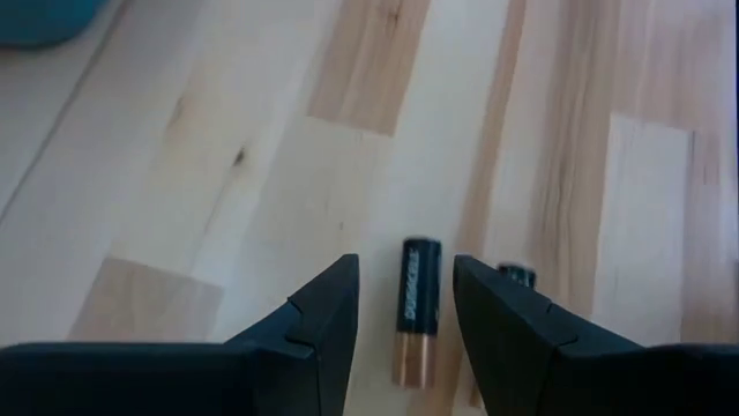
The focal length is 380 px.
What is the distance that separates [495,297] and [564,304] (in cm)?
7.5

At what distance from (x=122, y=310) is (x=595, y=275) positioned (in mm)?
172

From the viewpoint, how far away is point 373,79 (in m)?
0.16

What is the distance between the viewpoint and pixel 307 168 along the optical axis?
0.15 m

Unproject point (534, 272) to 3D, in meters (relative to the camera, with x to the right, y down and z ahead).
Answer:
(0.057, 0.021, 0.131)

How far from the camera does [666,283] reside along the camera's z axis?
138mm

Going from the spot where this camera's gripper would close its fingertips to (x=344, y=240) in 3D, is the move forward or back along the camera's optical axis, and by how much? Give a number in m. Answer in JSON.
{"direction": "forward", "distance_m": 0.030}

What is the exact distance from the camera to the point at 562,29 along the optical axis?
167 millimetres

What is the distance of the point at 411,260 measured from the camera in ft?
0.42

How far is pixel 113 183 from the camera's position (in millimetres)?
144

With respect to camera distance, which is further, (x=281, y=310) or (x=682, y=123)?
(x=682, y=123)

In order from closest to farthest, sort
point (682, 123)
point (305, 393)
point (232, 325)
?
1. point (305, 393)
2. point (232, 325)
3. point (682, 123)

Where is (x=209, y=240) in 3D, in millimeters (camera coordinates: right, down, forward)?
(-61, 11, 139)

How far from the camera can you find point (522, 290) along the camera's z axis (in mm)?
81

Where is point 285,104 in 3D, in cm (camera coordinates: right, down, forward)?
(-3.6, -4.5, 15.5)

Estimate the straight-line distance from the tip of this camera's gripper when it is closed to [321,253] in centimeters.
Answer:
4.1

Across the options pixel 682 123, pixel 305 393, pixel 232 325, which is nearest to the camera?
pixel 305 393

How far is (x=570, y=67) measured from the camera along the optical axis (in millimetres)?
162

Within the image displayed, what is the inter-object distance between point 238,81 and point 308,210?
65 mm

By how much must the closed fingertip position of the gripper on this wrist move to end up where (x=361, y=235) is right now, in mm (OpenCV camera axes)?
(-14, -11, 31)

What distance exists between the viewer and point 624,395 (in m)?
0.04

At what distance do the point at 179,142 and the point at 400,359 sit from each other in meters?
0.12

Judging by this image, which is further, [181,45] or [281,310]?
[181,45]

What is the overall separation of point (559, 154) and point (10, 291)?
0.21m

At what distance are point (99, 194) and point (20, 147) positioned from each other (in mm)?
40

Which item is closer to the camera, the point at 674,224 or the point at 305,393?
the point at 305,393

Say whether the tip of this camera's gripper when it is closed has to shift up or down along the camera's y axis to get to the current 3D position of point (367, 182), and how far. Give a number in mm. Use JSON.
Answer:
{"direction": "up", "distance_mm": 31}
